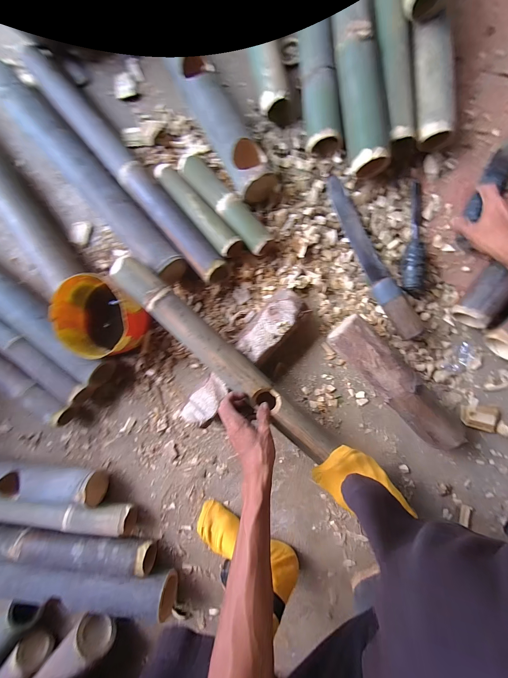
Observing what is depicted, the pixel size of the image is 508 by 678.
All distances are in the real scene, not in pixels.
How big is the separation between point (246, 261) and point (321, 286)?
15.0 centimetres

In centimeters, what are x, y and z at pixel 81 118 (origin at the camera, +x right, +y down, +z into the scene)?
(-32.8, -42.0, 49.4)

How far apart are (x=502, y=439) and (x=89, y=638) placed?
0.859 m

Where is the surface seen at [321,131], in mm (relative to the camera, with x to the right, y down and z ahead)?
(114, -353, 440)

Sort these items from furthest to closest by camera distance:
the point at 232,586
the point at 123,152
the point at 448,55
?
the point at 123,152
the point at 448,55
the point at 232,586

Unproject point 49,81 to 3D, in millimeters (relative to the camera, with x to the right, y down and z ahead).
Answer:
(-389, -489, 492)

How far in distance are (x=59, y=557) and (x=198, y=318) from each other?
583mm

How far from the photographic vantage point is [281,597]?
1.406 feet

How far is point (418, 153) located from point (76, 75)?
69.0cm

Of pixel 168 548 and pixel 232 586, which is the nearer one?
pixel 232 586

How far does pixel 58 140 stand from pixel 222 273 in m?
0.395

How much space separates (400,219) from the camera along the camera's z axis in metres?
0.459

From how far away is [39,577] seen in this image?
540 millimetres

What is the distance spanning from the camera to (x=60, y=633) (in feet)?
1.918

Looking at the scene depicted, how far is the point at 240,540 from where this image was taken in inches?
12.81

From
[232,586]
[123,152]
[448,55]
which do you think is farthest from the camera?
[123,152]

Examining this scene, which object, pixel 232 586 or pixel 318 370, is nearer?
pixel 232 586

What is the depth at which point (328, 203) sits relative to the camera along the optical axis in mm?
479

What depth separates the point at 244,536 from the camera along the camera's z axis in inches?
12.71

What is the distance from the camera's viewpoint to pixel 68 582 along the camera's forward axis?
530 mm

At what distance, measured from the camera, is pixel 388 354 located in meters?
0.417

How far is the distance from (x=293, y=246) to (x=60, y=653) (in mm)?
938
